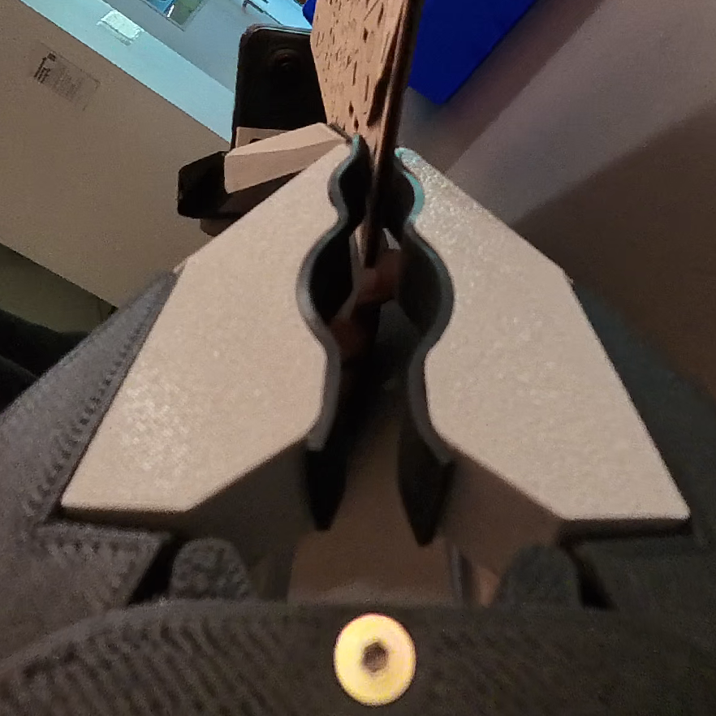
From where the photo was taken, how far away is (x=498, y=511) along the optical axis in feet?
0.239

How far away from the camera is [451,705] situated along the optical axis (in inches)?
2.15

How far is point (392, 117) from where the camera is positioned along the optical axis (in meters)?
0.118

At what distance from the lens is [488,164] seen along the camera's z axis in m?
0.288

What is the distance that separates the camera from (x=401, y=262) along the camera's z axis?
10.6 centimetres

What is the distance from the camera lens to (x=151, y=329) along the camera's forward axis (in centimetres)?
8.7
